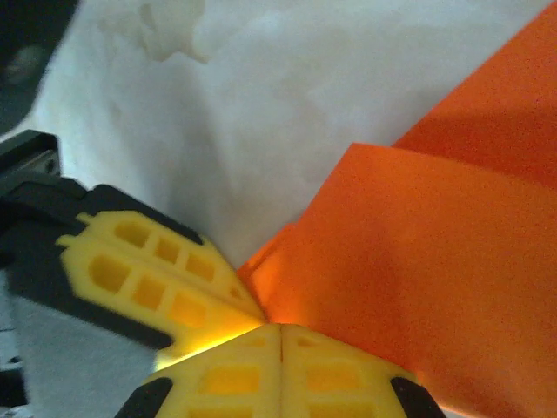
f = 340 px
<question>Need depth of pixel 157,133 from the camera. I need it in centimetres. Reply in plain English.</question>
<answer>14.0 cm.</answer>
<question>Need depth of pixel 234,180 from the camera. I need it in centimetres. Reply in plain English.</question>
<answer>11.5 cm.</answer>
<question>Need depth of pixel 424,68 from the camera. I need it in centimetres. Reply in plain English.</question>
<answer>7.1 cm.</answer>
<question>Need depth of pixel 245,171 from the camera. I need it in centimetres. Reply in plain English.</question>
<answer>11.0 cm.</answer>
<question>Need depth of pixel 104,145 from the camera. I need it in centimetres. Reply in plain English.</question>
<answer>17.2 cm.</answer>
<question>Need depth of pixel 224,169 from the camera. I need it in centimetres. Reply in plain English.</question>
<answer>11.7 cm.</answer>
